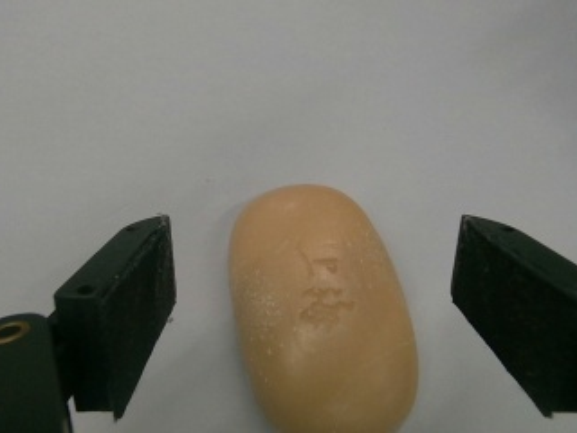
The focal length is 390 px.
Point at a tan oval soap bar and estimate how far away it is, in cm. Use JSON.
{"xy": [318, 302], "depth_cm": 12.1}
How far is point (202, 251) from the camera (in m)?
0.157
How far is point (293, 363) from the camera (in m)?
0.114
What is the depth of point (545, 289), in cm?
6.8
